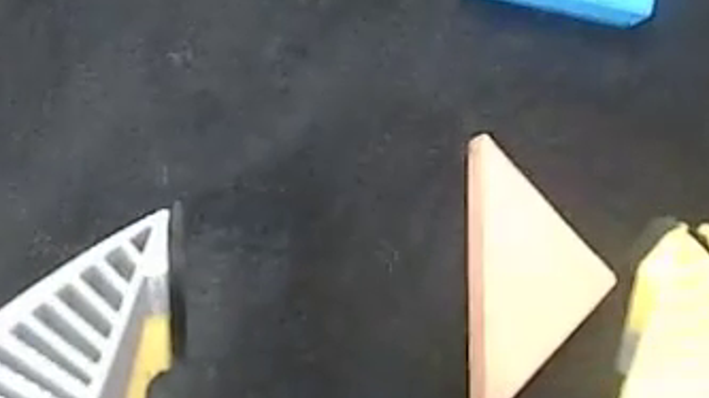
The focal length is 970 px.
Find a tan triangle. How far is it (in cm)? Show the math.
Position in the image: (522, 277)
Endpoints: (467, 281), (616, 278)
Apparent span = √((616 - 467)² + (281 - 278)²) = 149 px
Actual span ≈ 2.6 cm
Depth = focal length × actual span / apparent span = 970 × 2.6 / 149 = 16.9 cm
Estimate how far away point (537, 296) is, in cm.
16.5
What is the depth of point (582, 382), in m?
0.171
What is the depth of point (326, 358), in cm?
16.6
